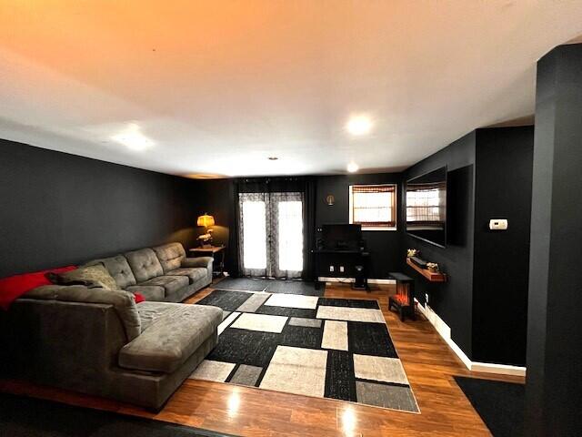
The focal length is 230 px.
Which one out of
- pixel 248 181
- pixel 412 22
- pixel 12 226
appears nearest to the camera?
pixel 412 22

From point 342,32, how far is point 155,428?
2.81 meters

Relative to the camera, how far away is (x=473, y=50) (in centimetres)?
110

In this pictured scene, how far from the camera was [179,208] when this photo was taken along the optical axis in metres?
5.36

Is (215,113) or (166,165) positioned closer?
(215,113)

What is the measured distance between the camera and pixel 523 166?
2.21m

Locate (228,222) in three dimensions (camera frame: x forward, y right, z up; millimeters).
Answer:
(5750, -1575, -103)

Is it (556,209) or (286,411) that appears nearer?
(556,209)

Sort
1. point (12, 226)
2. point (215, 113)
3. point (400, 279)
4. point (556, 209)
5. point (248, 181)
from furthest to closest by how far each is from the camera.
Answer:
1. point (248, 181)
2. point (400, 279)
3. point (12, 226)
4. point (215, 113)
5. point (556, 209)

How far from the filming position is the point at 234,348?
2.75 meters

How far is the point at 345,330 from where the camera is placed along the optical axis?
124 inches

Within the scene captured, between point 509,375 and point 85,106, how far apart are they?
4.47 meters

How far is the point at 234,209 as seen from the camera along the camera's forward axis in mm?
5637

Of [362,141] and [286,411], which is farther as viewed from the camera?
[362,141]

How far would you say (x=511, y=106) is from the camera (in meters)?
1.75

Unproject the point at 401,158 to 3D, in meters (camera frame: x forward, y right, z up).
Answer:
(3.73, 1.81, 0.98)

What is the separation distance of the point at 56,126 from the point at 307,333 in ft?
11.6

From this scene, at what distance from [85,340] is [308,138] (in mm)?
2793

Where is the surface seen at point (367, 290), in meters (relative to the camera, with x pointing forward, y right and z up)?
(4.72, 1.59, -1.50)

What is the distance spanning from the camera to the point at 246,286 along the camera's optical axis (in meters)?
5.01

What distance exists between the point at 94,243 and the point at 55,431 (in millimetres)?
2512

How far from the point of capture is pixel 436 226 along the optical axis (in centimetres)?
288

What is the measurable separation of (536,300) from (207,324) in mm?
2678
